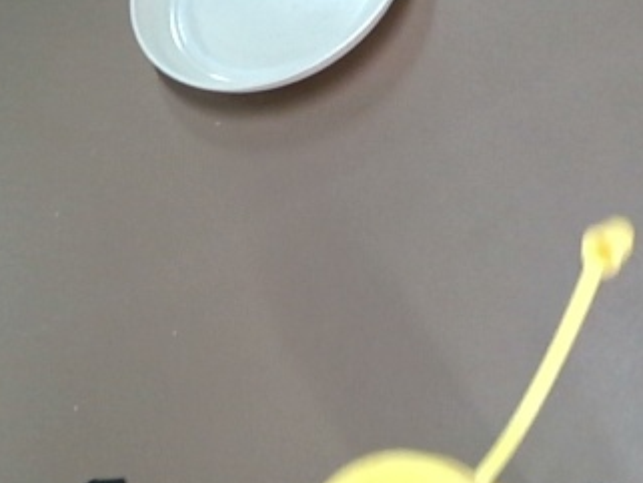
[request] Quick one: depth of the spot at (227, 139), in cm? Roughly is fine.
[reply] 49 centimetres
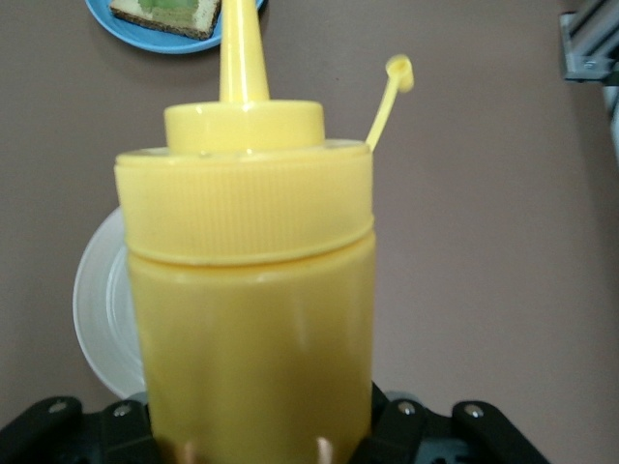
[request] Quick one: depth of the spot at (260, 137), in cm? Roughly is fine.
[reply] 7 centimetres
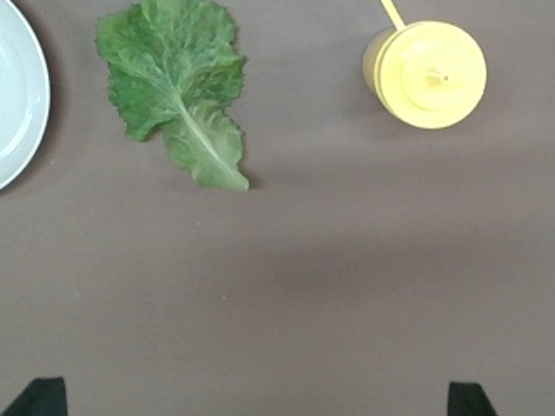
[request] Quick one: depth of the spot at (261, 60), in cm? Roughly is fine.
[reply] 53 centimetres
